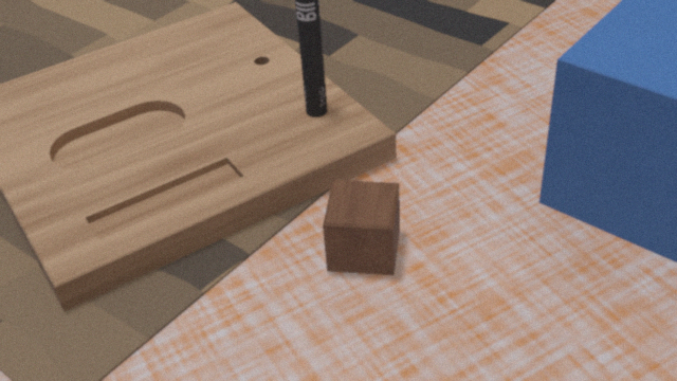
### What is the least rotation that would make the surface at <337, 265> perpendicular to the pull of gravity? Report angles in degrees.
90 degrees

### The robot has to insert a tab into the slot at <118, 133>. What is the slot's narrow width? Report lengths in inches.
1.1 inches

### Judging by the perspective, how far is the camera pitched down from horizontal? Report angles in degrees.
41 degrees

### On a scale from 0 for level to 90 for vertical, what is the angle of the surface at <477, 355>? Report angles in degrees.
0 degrees

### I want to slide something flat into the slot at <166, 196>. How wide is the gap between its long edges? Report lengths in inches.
0.5 inches

